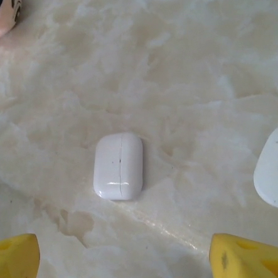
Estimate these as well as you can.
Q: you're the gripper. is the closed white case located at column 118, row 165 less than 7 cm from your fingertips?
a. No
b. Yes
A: a
